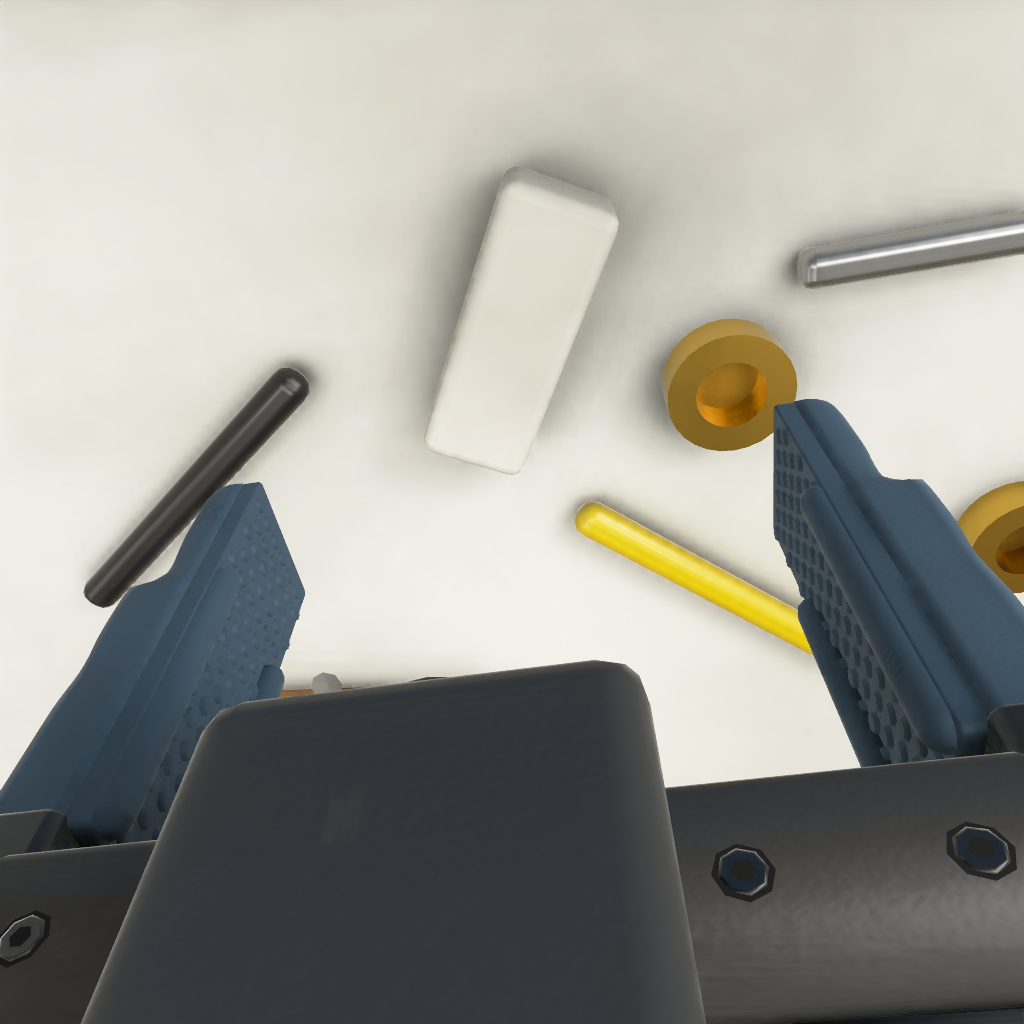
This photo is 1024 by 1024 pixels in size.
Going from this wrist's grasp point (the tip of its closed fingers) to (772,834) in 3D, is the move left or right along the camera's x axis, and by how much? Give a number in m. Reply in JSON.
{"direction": "right", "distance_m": 0.019}

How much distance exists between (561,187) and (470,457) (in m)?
0.075

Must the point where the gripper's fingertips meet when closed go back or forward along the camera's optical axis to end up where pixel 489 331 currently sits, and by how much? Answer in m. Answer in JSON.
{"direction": "forward", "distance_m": 0.053}

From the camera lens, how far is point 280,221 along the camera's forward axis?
218 mm

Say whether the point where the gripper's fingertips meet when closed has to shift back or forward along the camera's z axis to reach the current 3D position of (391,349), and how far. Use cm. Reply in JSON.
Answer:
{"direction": "forward", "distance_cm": 8.0}

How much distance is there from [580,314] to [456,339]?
0.033 m

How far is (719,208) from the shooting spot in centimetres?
21.5

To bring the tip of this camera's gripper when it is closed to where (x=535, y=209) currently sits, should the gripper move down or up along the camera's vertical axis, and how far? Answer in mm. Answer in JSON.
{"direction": "up", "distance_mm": 70}

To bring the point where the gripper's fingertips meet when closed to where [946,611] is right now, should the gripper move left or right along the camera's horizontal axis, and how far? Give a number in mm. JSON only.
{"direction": "right", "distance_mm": 49}

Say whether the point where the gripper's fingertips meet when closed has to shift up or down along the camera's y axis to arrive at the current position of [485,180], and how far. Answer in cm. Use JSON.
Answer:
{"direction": "up", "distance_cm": 8.4}

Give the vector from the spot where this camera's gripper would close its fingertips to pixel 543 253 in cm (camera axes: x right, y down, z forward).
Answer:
(0.6, -6.2, 4.2)

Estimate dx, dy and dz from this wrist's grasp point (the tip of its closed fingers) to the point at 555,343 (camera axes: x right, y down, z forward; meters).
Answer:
(0.009, -0.042, 0.055)

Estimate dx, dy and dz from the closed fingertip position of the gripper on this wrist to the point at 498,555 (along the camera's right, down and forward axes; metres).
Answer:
(-0.006, 0.016, 0.121)

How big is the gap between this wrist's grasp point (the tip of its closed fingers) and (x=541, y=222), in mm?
78

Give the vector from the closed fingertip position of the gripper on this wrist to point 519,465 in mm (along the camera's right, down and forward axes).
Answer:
(0, -12, 76)

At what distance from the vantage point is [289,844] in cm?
4.7

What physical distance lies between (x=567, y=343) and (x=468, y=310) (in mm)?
27

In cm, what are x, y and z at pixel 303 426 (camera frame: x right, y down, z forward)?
(-6.4, -2.6, 25.3)

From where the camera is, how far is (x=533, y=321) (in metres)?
0.210

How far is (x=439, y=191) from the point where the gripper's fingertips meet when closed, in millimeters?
101
